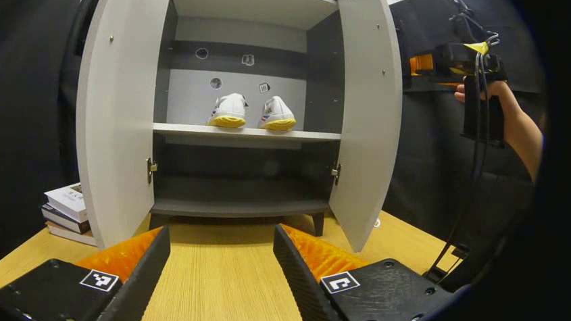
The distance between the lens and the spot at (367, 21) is 0.345 m.
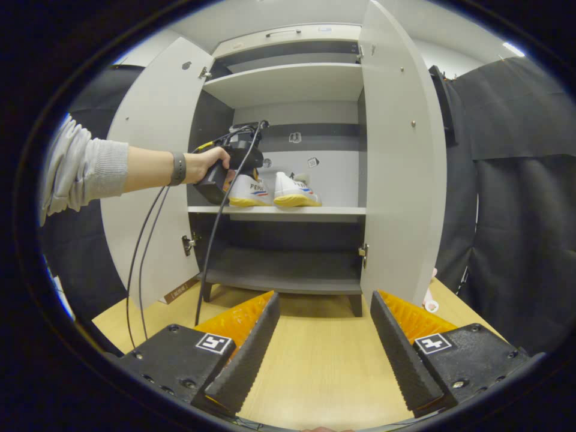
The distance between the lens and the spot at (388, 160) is 0.229 m.
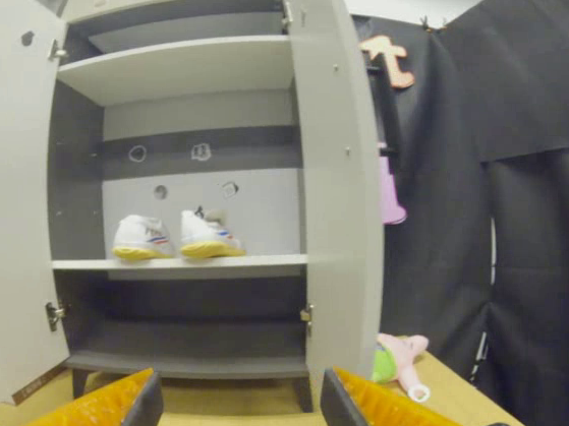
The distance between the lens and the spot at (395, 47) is 1.153 m.
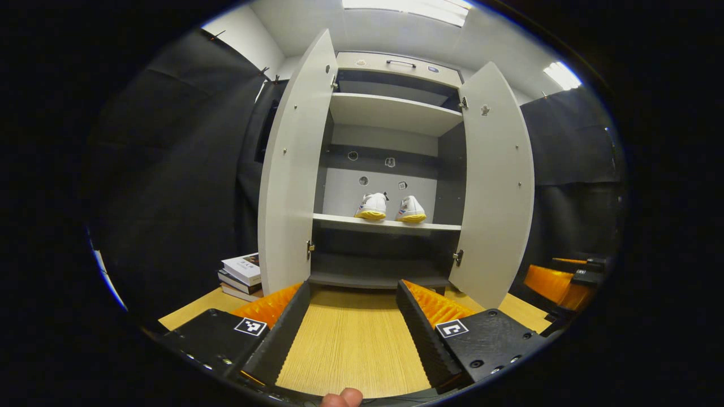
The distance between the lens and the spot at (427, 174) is 0.735 m.
